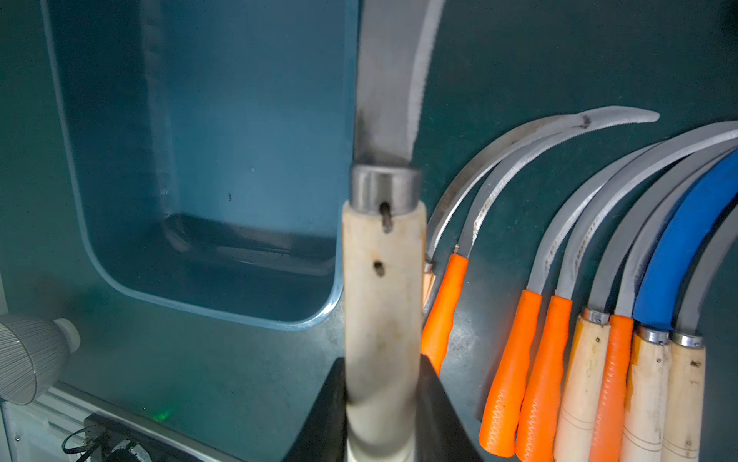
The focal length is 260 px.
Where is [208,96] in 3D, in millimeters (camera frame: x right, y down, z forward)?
(-160, -122, 255)

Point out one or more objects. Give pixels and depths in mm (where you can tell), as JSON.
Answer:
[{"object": "blue blade", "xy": [678, 247]}, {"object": "small sickle", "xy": [381, 280], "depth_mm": 61}]

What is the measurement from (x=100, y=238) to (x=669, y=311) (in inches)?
17.80

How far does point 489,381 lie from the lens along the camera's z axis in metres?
0.245

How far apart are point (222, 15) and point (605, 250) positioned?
37.7 cm

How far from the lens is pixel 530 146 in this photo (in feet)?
0.662

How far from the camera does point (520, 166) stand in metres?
0.206

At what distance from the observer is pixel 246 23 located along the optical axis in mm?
233

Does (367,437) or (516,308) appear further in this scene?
(516,308)

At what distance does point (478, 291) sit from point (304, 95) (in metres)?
0.227

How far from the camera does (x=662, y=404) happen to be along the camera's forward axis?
194 millimetres

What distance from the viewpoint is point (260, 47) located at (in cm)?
23.5

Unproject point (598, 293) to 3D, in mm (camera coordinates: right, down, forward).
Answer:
(181, 48, 205)

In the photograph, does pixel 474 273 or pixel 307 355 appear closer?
pixel 474 273

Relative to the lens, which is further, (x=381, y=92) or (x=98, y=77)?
(x=98, y=77)

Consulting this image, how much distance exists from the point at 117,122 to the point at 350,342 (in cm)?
28.3

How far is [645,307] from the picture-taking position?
0.651 ft

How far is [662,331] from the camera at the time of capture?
193 mm
